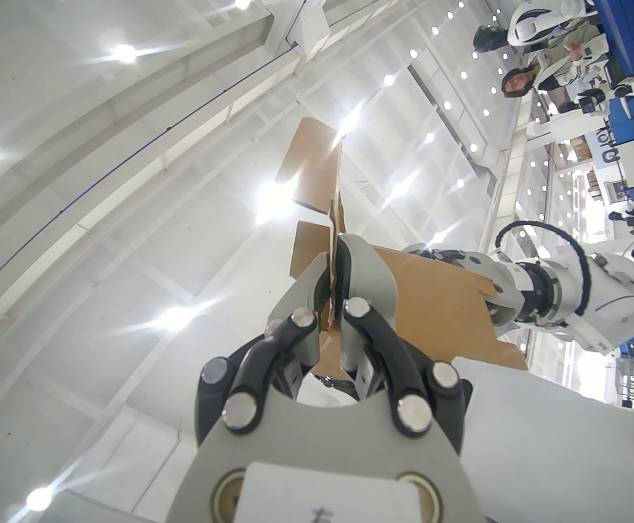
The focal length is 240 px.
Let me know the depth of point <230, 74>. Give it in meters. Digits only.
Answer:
4.164
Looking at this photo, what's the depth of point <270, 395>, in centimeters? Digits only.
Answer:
6.4
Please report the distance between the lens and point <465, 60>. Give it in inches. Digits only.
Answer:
218.7
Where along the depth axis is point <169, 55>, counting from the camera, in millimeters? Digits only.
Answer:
3259
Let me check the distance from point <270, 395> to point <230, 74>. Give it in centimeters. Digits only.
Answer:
553.8
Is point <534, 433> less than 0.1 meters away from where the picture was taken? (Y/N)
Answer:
N.
